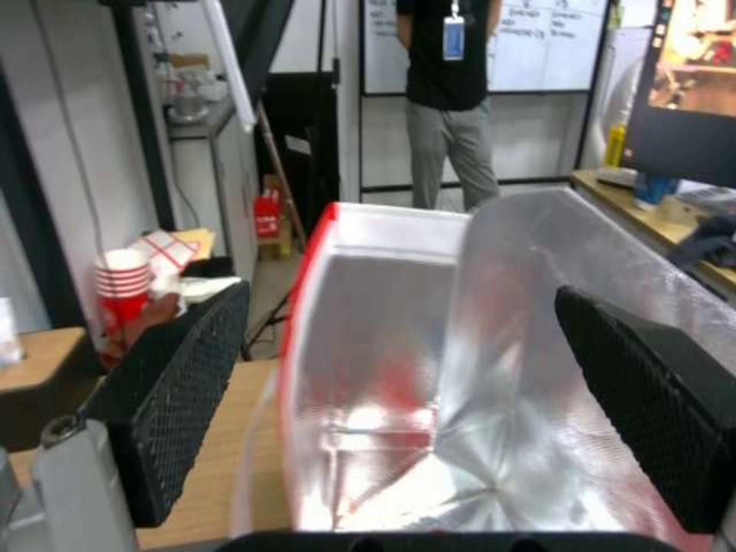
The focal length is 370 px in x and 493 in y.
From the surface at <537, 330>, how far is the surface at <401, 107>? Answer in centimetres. I'd say 219.3 centimetres.
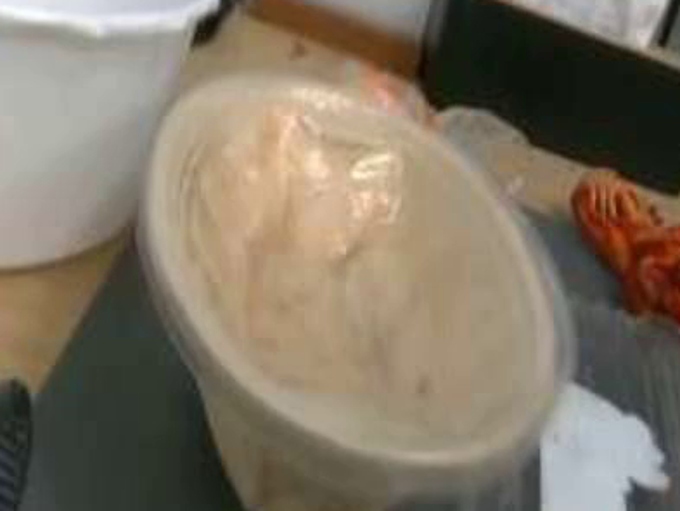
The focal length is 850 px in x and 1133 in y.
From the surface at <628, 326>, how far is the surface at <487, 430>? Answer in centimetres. I'd say 23.3 centimetres.
